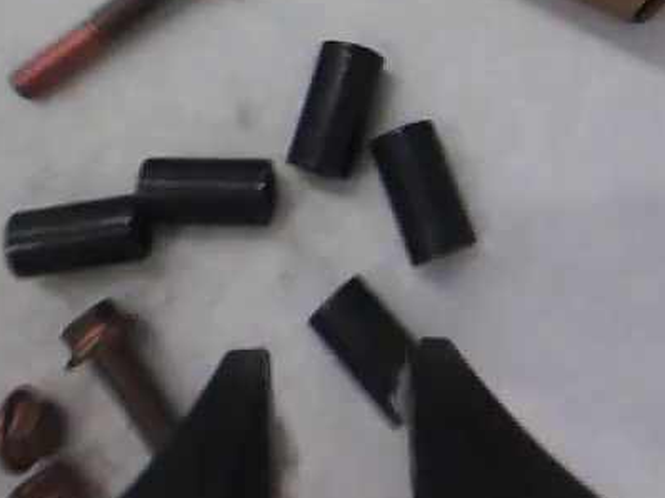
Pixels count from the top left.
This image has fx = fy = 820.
the bolt at 125,5 depth (from camera) (centimetres)	20.2
the spot at pixel 265,432 depth (from camera) (centimetres)	10.9
the spot at pixel 85,155 depth (from camera) (centimetres)	21.4
the spot at pixel 302,273 depth (from camera) (centimetres)	20.7
the spot at pixel 392,318 depth (from camera) (centimetres)	19.6
the spot at pixel 74,37 depth (from camera) (centimetres)	20.6
range to the spot at pixel 197,60 (centimetres)	21.2
the spot at pixel 204,300 z distance from camera (centimetres)	20.9
